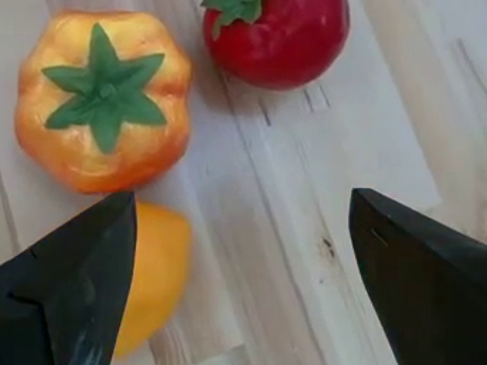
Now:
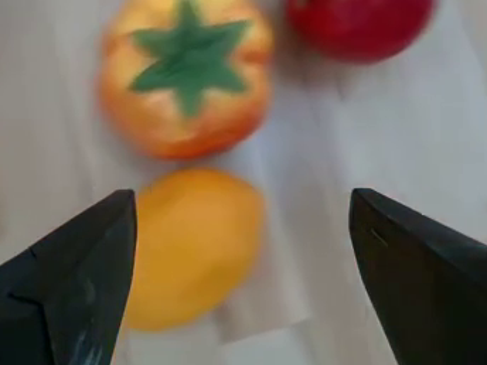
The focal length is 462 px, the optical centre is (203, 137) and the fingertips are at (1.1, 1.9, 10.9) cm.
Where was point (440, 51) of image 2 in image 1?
[356, 73]
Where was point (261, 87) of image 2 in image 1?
[179, 118]
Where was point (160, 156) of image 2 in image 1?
[82, 190]
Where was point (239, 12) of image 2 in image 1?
[154, 45]
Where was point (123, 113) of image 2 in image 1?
[43, 150]
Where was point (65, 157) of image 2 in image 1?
out of view
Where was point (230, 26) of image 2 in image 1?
[144, 60]
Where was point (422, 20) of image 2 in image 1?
[334, 46]
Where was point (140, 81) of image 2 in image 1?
[55, 118]
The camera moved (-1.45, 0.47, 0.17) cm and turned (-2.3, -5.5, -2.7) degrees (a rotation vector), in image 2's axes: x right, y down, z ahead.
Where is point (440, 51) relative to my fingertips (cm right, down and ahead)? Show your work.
Same point in image 1: (356, 73)
Lens distortion: small
Corrected for the turn = (356, 73) rotated by (2.3, 5.5, 2.7) degrees = (412, 60)
Disparity in x = 412 - 440 = -28 px
Pixels from centre = 412 - 203 = 209 px
Depth = (focal length × move right - pixels from centre × move ahead) / disparity = (462 × (-1.45) - 209 × 0.17) / (-28) = (-669.9 - 35.53) / (-28) = -705.43 / (-28) = 25.2 cm
Right of the camera ≈ 13.1 cm
Down from the camera ≈ -4.7 cm
From the fingertips = (right, down, depth) - fingertips = (13.1, -4.7, 25.2) - (1.1, 1.9, 10.9) = (12.0, -6.6, 14.3) cm
Between the fingers? no
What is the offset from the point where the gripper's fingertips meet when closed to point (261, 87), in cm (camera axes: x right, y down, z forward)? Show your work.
Same point in image 1: (179, 118)
Lens distortion: small
Corrected for the turn = (179, 118) rotated by (2.3, 5.5, 2.7) degrees = (225, 99)
Disparity in x = 225 - 261 = -36 px
Pixels from centre = 225 - 203 = 22 px
Depth = (focal length × move right - pixels from centre × move ahead) / disparity = (462 × (-1.45) - 22 × 0.17) / (-36) = (-669.9 - 3.74) / (-36) = -673.64 / (-36) = 18.7 cm
Right of the camera = (x - centre x) × depth / focal length = (261 - 203) × 18.7 / 462 = 2.3 cm
Down from the camera = (y - centre y) × depth / focal length = (87 - 137) × 18.7 / 462 = -2.0 cm
From the fingertips = (right, down, depth) - fingertips = (2.3, -2.0, 18.7) - (1.1, 1.9, 10.9) = (1.2, -3.9, 7.8) cm
Between the fingers? no
